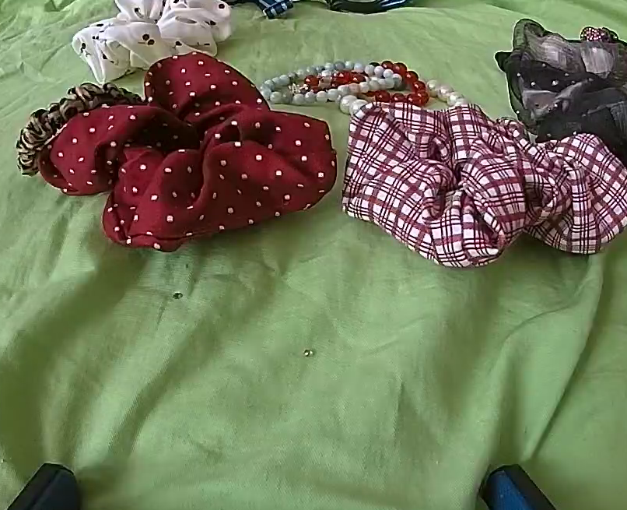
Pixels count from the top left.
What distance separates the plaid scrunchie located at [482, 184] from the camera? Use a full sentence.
The depth of the plaid scrunchie located at [482, 184] is 123mm.
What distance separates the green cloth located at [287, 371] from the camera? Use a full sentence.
The depth of the green cloth located at [287, 371] is 112mm.
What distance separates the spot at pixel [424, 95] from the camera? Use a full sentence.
The depth of the spot at pixel [424, 95] is 234mm.
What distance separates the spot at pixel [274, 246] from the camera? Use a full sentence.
The depth of the spot at pixel [274, 246] is 147mm.
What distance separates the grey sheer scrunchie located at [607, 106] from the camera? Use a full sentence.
The depth of the grey sheer scrunchie located at [607, 106] is 144mm.
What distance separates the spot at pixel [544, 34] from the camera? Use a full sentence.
The depth of the spot at pixel [544, 34] is 190mm.
